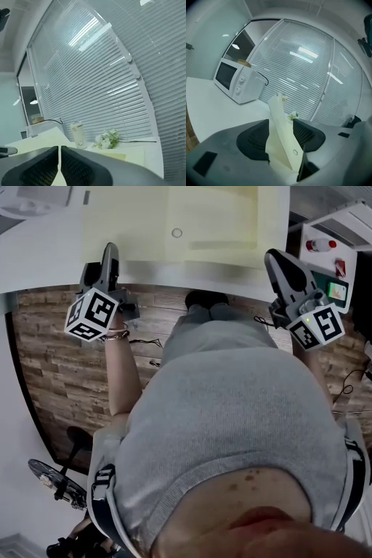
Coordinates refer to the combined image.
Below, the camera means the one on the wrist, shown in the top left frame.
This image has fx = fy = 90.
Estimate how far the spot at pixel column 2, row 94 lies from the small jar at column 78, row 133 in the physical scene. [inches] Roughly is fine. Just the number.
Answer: 74
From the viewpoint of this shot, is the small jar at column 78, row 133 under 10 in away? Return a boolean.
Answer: False
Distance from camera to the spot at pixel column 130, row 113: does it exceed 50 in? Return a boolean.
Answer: False
